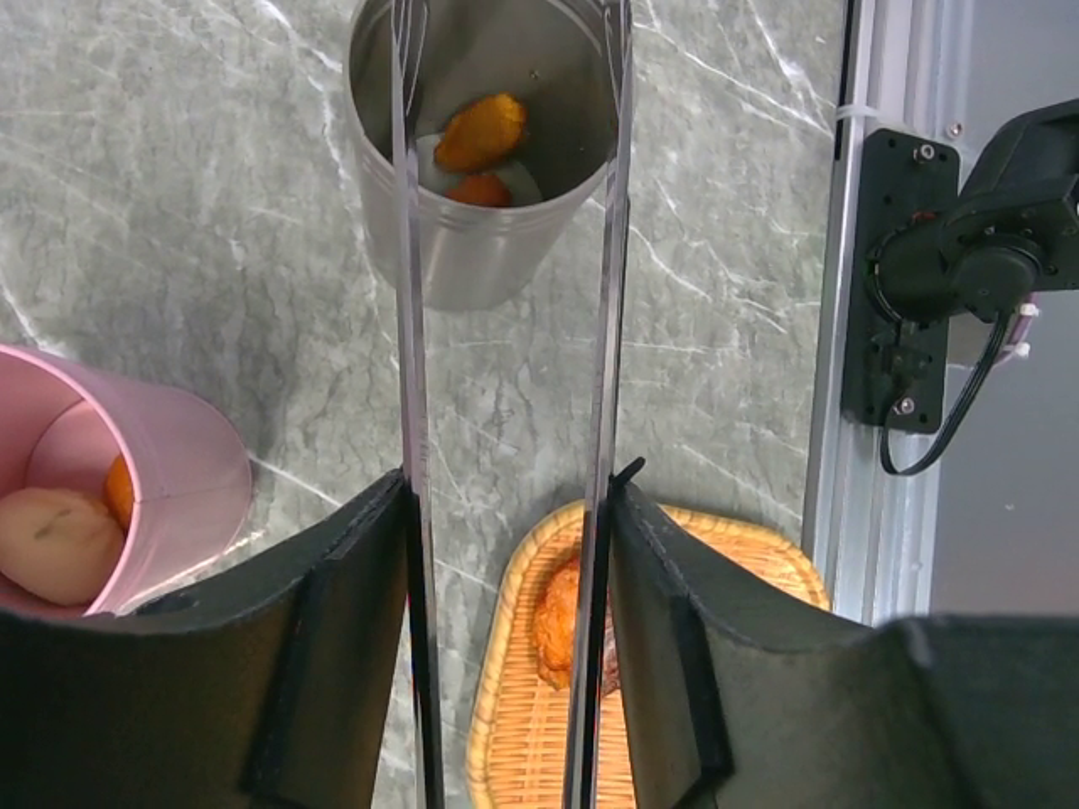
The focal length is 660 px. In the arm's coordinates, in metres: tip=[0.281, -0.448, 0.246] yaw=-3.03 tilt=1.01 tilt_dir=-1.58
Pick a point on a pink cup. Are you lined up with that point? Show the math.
Pink cup: pixel (69, 413)
Where the gripper would land if it went straight down: (447, 487)
Offset right in the picture ≈ -0.189 m
Offset up in the picture ≈ 0.033 m
Picture right, in the arm's axes = (cos(yaw), sin(yaw)) = (cos(-3.03), sin(-3.03)) = (-0.994, -0.111)
Picture up, in the arm's axes = (-sin(yaw), cos(yaw)) = (0.111, -0.994)
Move = offset right * picture right + offset up * picture up = -0.189 * (-0.994, -0.111) + 0.033 * (0.111, -0.994) = (0.192, -0.012) m
Target = tip + move = (0.281, -0.448) + (0.192, -0.012) = (0.473, -0.460) m
Length of the move = sqrt(0.192^2 + (-0.012)^2) = 0.192 m
Lined up (within 0.02 m)? 0.192 >= 0.02, so no
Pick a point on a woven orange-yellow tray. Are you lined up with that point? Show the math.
Woven orange-yellow tray: pixel (518, 720)
Where the gripper would land if it went straight down: (447, 487)
Offset right in the picture ≈ 0.040 m
Offset up in the picture ≈ -0.124 m
Picture right, in the arm's axes = (cos(yaw), sin(yaw)) = (cos(-3.03), sin(-3.03)) = (-0.994, -0.111)
Picture up, in the arm's axes = (-sin(yaw), cos(yaw)) = (0.111, -0.994)
Move = offset right * picture right + offset up * picture up = 0.040 * (-0.994, -0.111) + (-0.124) * (0.111, -0.994) = (-0.054, 0.119) m
Target = tip + move = (0.281, -0.448) + (-0.054, 0.119) = (0.227, -0.329) m
Length of the move = sqrt((-0.054)^2 + 0.119^2) = 0.131 m
Lined up (within 0.02 m)? 0.131 >= 0.02, so no
